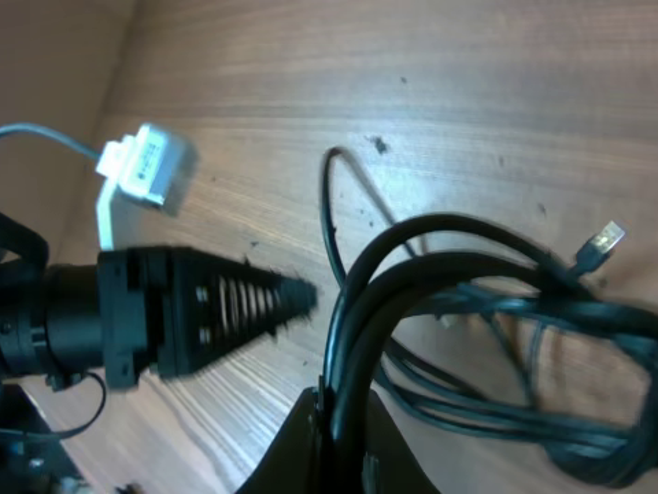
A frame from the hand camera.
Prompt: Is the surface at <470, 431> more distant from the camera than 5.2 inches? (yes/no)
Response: yes

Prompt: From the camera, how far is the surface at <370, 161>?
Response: That's 0.414 metres.

